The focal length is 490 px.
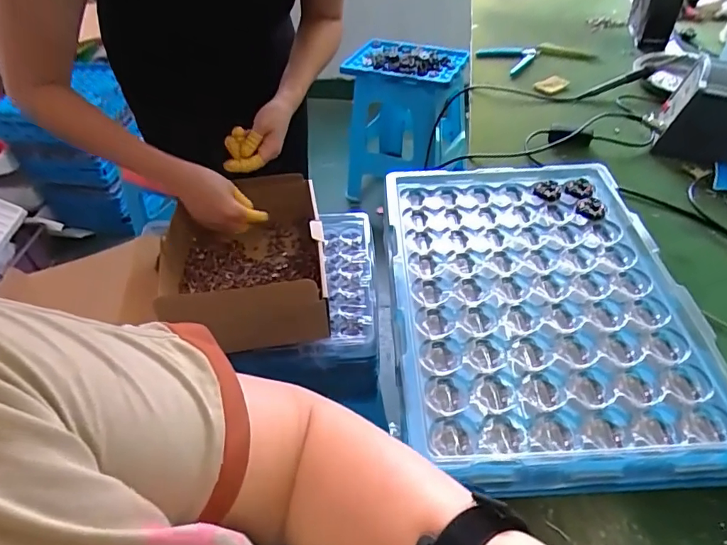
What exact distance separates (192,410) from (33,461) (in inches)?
3.14

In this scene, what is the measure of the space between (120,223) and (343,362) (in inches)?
60.75

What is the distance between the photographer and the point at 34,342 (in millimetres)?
200

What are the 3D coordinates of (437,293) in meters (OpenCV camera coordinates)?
(0.074, 0.021, 0.484)

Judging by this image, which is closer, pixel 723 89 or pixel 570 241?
pixel 570 241

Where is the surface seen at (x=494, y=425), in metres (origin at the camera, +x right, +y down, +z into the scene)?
(0.104, 0.121, 0.385)

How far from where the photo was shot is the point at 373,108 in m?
1.825

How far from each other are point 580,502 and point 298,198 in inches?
23.57

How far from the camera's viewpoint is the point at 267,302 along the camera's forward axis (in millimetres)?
579

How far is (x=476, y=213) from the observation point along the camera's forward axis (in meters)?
0.570

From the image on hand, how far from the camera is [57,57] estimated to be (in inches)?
25.63

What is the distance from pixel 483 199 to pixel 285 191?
0.342 m

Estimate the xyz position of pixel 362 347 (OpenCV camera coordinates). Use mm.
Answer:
(-1, 101, 665)

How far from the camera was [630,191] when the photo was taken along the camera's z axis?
2.010ft

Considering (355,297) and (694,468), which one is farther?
(355,297)

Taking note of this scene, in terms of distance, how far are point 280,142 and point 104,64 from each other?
1.720 m

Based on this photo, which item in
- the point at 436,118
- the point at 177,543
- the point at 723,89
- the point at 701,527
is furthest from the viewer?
the point at 436,118

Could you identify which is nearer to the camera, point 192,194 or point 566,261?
point 566,261

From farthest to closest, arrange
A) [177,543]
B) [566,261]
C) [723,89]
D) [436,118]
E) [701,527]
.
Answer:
[436,118] > [723,89] > [566,261] > [701,527] > [177,543]

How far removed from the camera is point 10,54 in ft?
2.019

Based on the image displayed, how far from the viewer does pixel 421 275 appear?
1.657ft

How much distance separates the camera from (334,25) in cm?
86.6

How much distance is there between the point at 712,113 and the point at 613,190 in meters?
0.201
